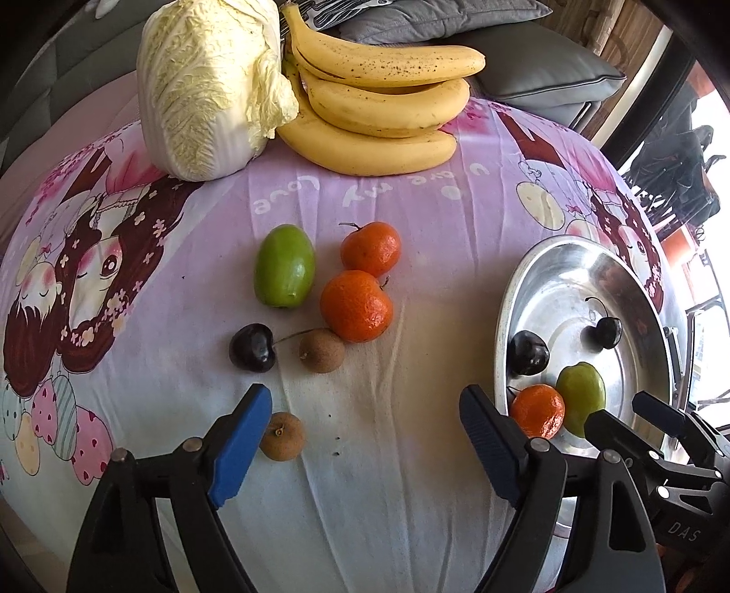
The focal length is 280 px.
How much distance lies between the dark cherry at pixel (252, 353) and the green fruit at pixel (285, 260), point to point? Reply in plain English.

Around 5 cm.

Looking at the green fruit at pixel (285, 260), how wide is it? Reply in plain English.

I'd put it at 3 cm.

What's the range from the camera to the cabbage? Reply in plain English.

I'd estimate 13 cm.

